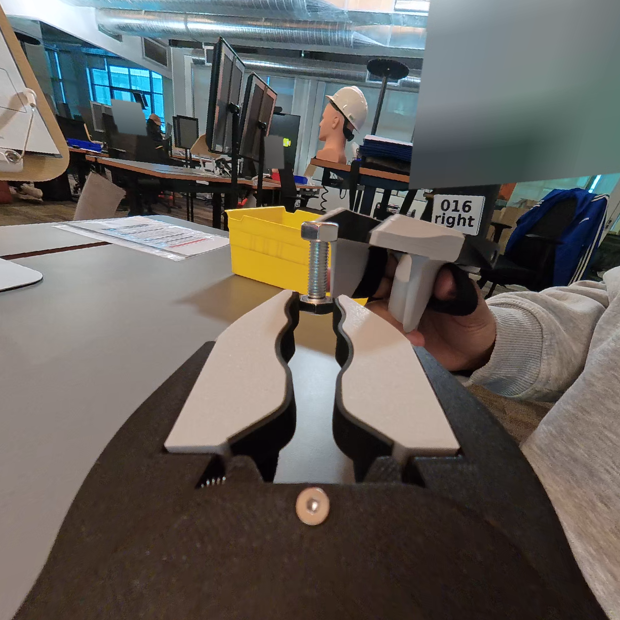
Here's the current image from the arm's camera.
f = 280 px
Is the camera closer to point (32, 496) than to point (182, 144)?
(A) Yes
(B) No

(A) Yes

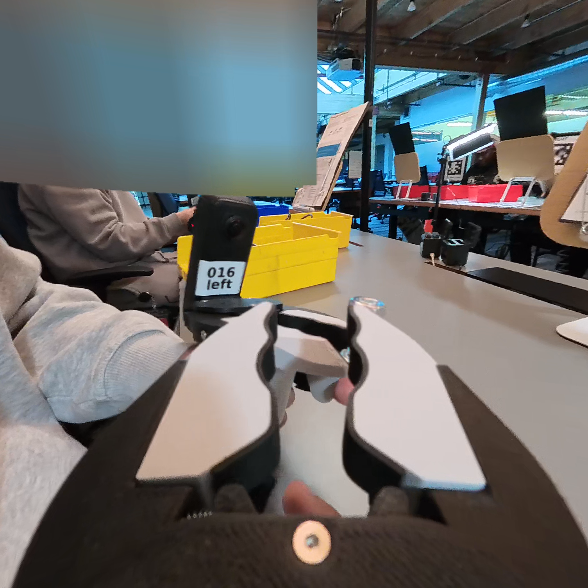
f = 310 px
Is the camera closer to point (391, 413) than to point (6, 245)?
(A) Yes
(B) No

(A) Yes

